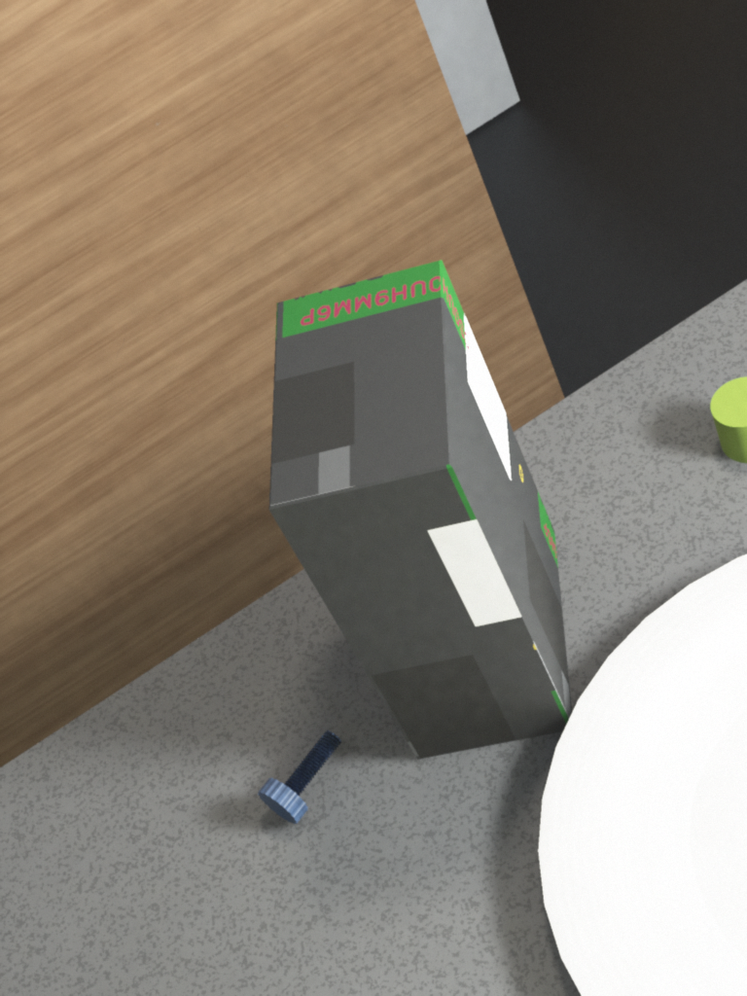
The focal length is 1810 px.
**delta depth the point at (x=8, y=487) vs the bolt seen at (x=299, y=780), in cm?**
43.8 cm

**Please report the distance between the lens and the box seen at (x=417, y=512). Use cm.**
58.9 cm

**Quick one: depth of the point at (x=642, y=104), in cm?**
197.4 cm

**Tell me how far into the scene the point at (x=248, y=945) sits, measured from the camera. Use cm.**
67.4 cm

